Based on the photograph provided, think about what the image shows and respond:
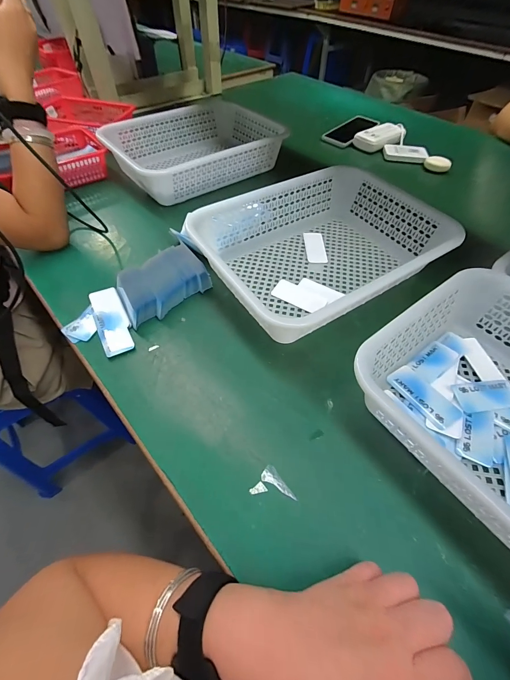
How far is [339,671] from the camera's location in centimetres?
18.1

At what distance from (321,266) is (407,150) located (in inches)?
21.61

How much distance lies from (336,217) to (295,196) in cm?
10.9

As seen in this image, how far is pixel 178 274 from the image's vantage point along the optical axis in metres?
0.43

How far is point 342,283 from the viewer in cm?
48.7

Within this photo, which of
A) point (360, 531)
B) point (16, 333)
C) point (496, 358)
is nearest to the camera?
point (360, 531)

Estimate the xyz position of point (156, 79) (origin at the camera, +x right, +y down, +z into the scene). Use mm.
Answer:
(-339, -892, 1030)

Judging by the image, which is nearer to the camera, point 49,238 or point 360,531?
point 360,531

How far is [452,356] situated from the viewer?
0.40 metres

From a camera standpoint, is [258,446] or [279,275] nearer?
[258,446]

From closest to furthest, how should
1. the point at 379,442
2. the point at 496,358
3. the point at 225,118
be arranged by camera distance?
1. the point at 379,442
2. the point at 496,358
3. the point at 225,118

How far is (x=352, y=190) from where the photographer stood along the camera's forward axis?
0.57 meters

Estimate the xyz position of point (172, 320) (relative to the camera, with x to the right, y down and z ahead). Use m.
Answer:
(-0.119, -0.029, 0.433)

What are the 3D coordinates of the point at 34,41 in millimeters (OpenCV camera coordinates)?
(-313, -424, 427)

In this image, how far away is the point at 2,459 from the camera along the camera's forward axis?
31.38 inches

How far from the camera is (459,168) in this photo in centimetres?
105.6

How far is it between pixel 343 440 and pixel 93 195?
2.233ft

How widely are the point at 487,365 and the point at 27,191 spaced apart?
70.1 cm

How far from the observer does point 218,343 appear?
1.332 ft

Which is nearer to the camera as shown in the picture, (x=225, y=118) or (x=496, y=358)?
(x=496, y=358)

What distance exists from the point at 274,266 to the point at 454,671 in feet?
1.53

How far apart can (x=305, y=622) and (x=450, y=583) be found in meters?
0.16

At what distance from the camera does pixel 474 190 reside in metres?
1.03
